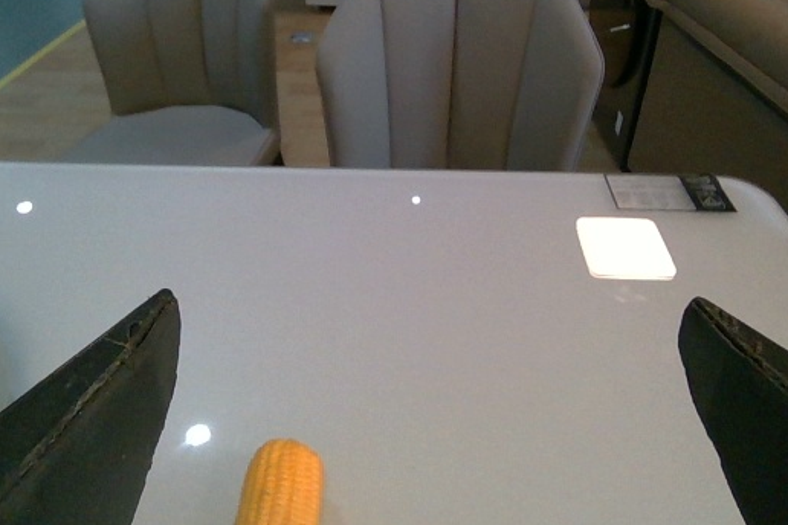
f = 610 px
Prompt: What do the fingertips have to move, sideways, up/down and forward/back, to reach the corn located at (281,490)?
Response: Left 6.8cm, down 28.2cm, forward 15.0cm

